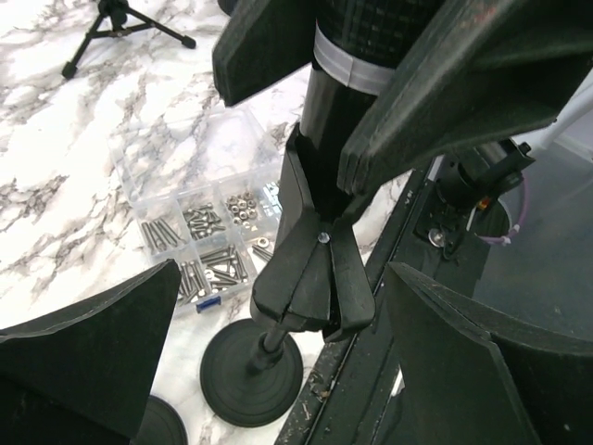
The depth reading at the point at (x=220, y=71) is 0.098 metres.
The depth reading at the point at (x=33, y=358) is 0.066 metres.
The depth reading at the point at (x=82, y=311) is 0.094 metres.
